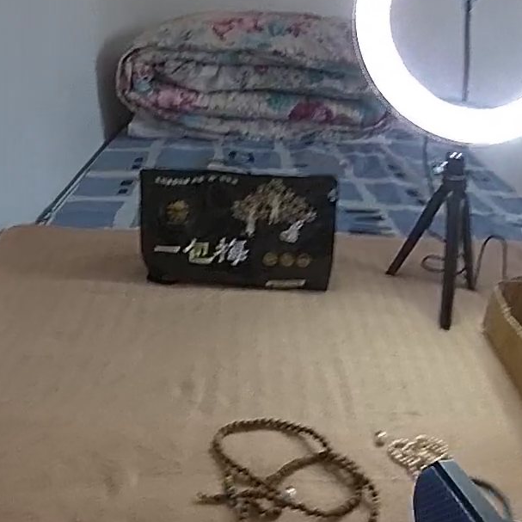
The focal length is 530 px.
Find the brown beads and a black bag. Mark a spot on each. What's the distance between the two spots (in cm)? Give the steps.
Brown beads: at (291, 507), depth ≈ 36.4 cm
Black bag: at (239, 232), depth ≈ 62.5 cm
Difference across the image ≈ 23.7 cm
Depth difference = 62.5 − 36.4 = 26.1 cm
Straight-line distance = √(difference across the image² + depth difference²) = √(23.7² + 26.1²) = 35.3 cm
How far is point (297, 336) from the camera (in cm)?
56.6
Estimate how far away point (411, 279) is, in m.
0.674
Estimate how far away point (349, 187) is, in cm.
102.3
